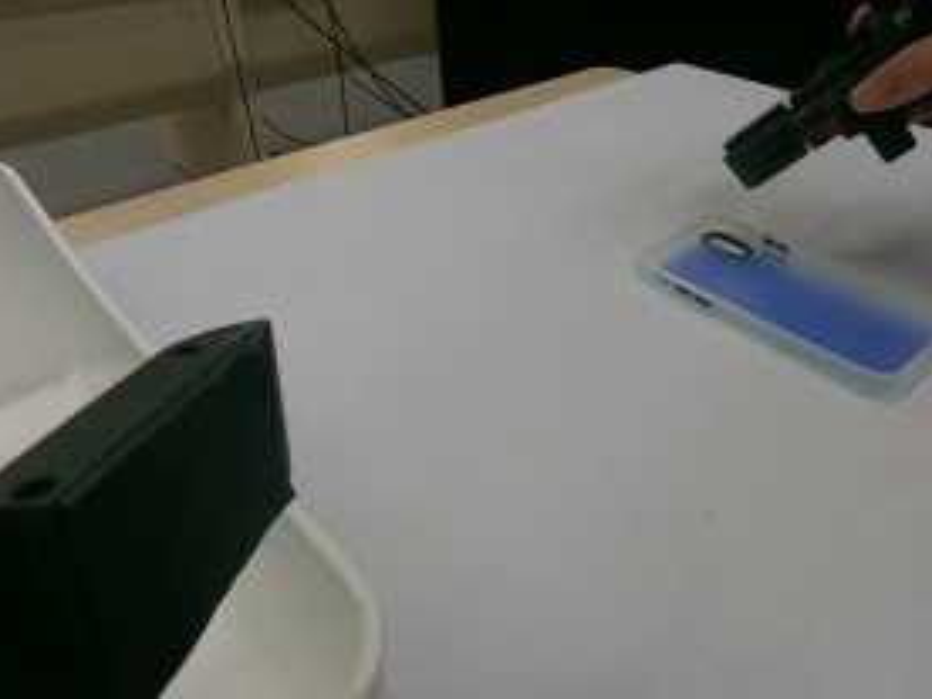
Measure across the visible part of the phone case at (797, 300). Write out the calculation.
True span: about 15.4 cm
Edge pixels: (670, 237), (930, 367)
Span in the image = sqrt((930 - 670)^2 + (367 - 237)^2) = 291 px
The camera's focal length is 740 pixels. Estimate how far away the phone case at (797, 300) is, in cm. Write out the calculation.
Depth = focal length * true span / span in the image = 740 * 15.4 / 291 = 39.2 cm
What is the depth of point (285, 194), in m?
0.46
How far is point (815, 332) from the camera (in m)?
0.35
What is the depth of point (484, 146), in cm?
53.6
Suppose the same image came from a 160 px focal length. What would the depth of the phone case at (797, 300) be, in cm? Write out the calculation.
Depth = focal length * true span / span in the image = 160 * 15.4 / 291 = 8.5 cm
